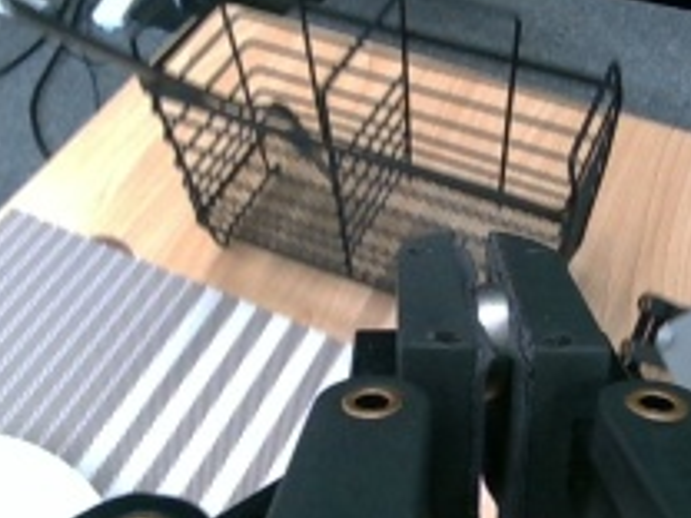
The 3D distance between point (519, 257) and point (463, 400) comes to 3 cm.
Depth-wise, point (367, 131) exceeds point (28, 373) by 8 cm.
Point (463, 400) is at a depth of 8 cm.
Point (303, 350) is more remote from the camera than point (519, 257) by 28 cm.
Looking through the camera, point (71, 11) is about 167 cm away.
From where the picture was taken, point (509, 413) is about 9 cm away.
